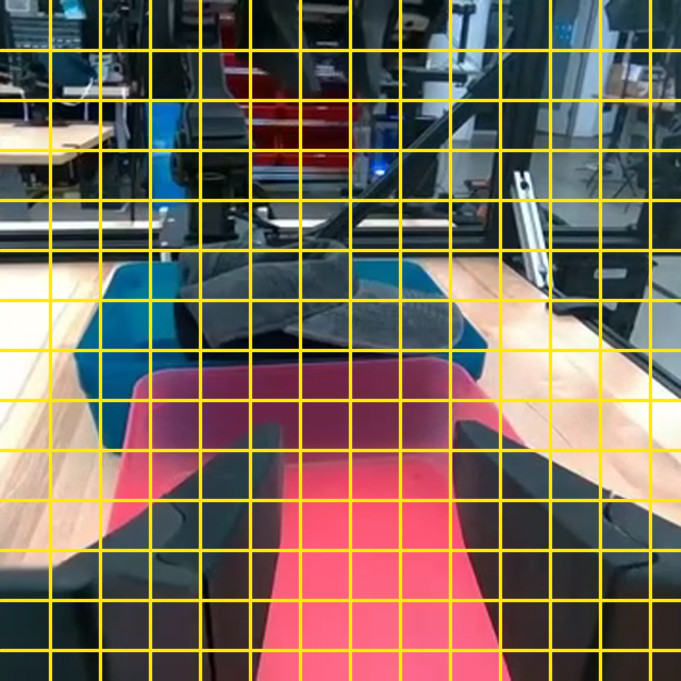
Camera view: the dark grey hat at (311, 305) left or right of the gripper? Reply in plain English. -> The dark grey hat at (311, 305) lies to the gripper's left.
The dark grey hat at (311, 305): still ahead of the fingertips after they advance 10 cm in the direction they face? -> yep
